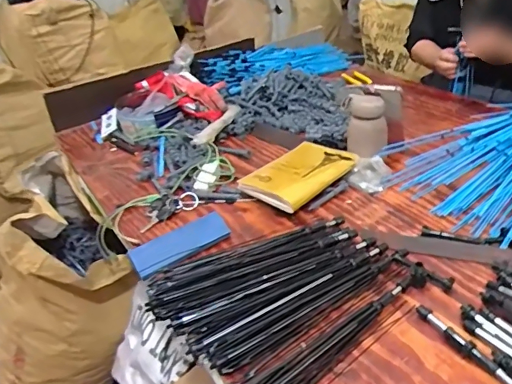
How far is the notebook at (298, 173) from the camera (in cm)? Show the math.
Endpoints: (238, 187), (358, 157)
True span ≈ 23.9 cm
Apparent span = √((358 - 238)² + (187 - 157)²) = 124 px
Focal length ≈ 460 px
Distance = focal length × true span / apparent span = 460 × 23.9 / 124 = 88.7 cm
